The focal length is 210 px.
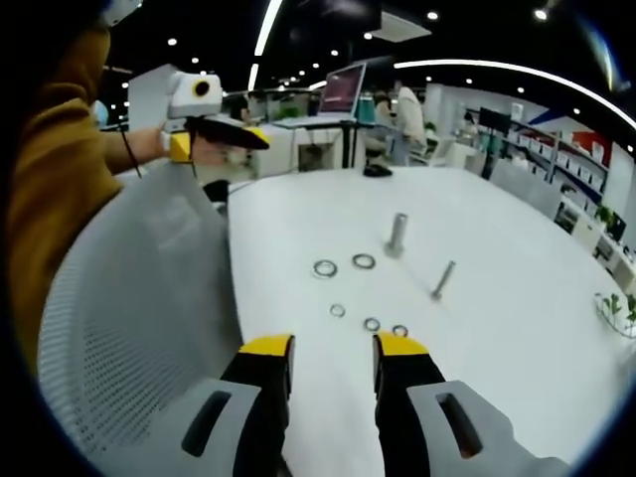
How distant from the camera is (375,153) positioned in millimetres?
2323

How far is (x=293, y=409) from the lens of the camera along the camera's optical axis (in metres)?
0.138

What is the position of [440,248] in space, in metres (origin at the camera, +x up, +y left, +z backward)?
(-0.011, -0.206, -0.337)

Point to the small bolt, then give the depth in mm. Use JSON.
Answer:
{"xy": [442, 281], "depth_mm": 229}

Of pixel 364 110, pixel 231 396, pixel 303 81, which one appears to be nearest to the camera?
pixel 231 396

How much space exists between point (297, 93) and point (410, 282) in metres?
4.960

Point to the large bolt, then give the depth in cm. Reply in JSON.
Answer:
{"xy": [397, 234], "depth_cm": 29.7}

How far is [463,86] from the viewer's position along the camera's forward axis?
2321 millimetres

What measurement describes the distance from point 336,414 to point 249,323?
13.3cm

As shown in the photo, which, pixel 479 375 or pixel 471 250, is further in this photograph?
pixel 471 250

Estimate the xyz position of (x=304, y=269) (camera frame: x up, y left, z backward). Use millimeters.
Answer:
(-37, 29, -287)

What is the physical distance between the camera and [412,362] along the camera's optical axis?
7.5 centimetres

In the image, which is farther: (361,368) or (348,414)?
(361,368)

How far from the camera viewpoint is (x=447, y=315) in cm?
22.2

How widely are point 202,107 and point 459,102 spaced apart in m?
4.127

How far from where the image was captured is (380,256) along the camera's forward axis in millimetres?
315

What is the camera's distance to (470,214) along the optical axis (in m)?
0.473

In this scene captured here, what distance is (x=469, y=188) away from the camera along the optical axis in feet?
2.227

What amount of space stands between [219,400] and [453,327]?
0.823ft
